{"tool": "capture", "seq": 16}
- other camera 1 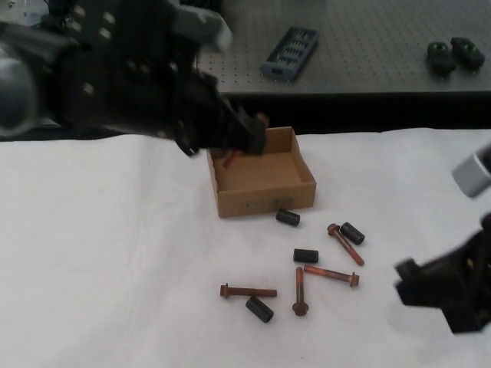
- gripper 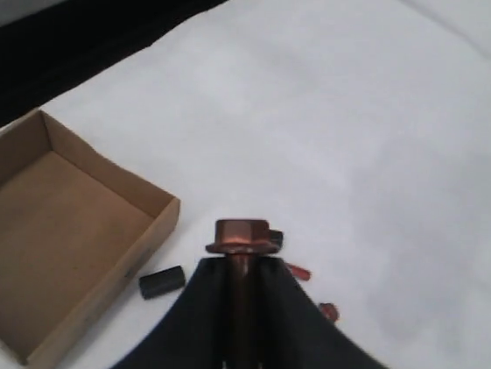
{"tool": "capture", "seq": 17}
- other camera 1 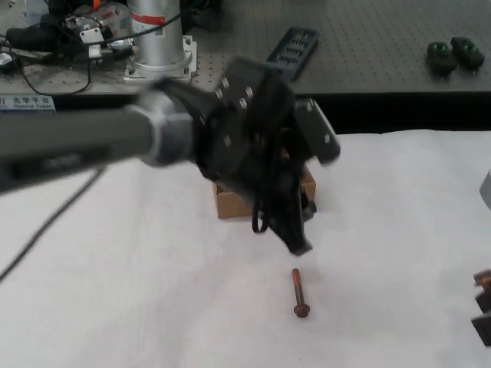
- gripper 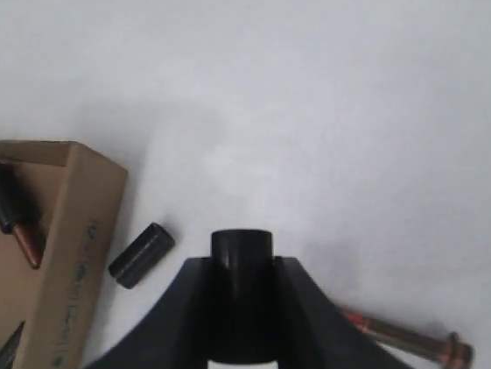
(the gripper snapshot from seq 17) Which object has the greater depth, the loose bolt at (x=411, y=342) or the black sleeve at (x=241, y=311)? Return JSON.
{"result": "loose bolt"}
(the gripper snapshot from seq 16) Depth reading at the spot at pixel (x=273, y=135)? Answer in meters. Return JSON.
{"result_m": 0.446}
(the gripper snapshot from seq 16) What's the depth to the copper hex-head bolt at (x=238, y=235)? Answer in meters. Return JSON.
{"result_m": 0.108}
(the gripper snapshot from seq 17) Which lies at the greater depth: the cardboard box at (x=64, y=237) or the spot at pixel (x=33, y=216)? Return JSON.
{"result": "spot at pixel (x=33, y=216)"}
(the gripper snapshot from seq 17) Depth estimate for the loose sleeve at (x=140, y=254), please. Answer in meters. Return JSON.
{"result_m": 0.229}
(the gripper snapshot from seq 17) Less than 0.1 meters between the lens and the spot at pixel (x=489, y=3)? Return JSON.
{"result": false}
